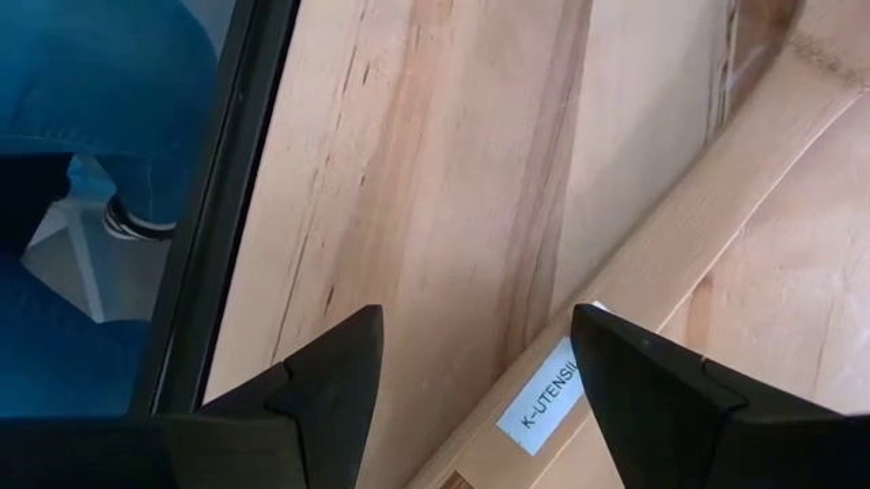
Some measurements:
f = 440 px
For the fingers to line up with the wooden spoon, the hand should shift 9.9 cm to the right.
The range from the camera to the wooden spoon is 13.0 cm.
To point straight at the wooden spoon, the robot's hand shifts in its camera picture up.
